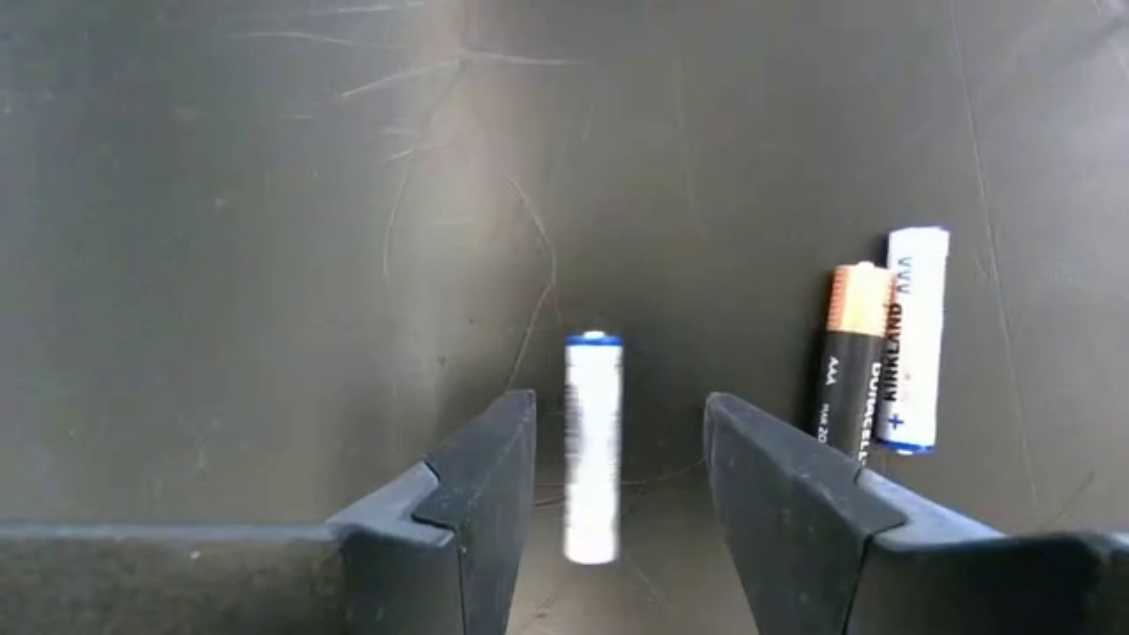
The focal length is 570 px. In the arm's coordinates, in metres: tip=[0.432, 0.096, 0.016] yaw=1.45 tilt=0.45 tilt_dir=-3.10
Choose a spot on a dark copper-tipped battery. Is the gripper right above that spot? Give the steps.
Dark copper-tipped battery: at (852, 343)
Spot straight below the gripper: (622, 421)
Error right in the picture ≈ 0.042 m
Error up in the picture ≈ 0.015 m
Picture right, in the arm's axes = (cos(yaw), sin(yaw)) = (cos(1.45), sin(1.45)) = (0.121, 0.993)
Picture up, in the arm's axes = (-sin(yaw), cos(yaw)) = (-0.993, 0.121)
Move = error right × picture right + error up × picture up = 0.042 × (0.121, 0.993) + 0.015 × (-0.993, 0.121) = (-0.010, 0.044) m
Goal = tip + move = (0.432, 0.096) + (-0.010, 0.044) = (0.422, 0.140) m
Length of the move = √((-0.010)² + 0.044²) = 0.045 m
Lined up (within 0.02 m)? 0.045 ≥ 0.02, so no
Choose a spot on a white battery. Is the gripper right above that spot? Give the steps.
White battery: at (593, 350)
Spot straight below the gripper: (622, 421)
Error right in the picture ≈ -0.006 m
Error up in the picture ≈ 0.013 m
Picture right, in the arm's axes = (cos(yaw), sin(yaw)) = (cos(1.45), sin(1.45)) = (0.121, 0.993)
Picture up, in the arm's axes = (-sin(yaw), cos(yaw)) = (-0.993, 0.121)
Move = error right × picture right + error up × picture up = -0.006 × (0.121, 0.993) + 0.013 × (-0.993, 0.121) = (-0.014, -0.004) m
Goal = tip + move = (0.432, 0.096) + (-0.014, -0.004) = (0.418, 0.092) m
Length of the move = √((-0.014)² + (-0.004)²) = 0.015 m
Lined up (within 0.02 m)? 0.015 < 0.02, so yes
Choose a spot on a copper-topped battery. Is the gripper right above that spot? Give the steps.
Copper-topped battery: at (865, 281)
Spot straight below the gripper: (622, 421)
Error right in the picture ≈ 0.045 m
Error up in the picture ≈ 0.027 m
Picture right, in the arm's axes = (cos(yaw), sin(yaw)) = (cos(1.45), sin(1.45)) = (0.121, 0.993)
Picture up, in the arm's axes = (-sin(yaw), cos(yaw)) = (-0.993, 0.121)
Move = error right × picture right + error up × picture up = 0.045 × (0.121, 0.993) + 0.027 × (-0.993, 0.121) = (-0.021, 0.048) m
Goal = tip + move = (0.432, 0.096) + (-0.021, 0.048) = (0.411, 0.144) m
Length of the move = √((-0.021)² + 0.048²) = 0.052 m
Lined up (within 0.02 m)? 0.052 ≥ 0.02, so no
